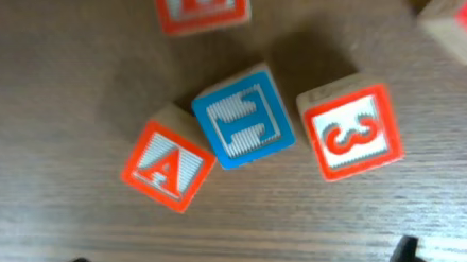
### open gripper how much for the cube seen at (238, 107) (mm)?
31 mm.

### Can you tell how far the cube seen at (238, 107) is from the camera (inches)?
5.0 in.

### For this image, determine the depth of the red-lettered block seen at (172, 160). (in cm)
13.7 cm.

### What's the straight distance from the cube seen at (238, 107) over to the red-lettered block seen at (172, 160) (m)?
0.034 m.

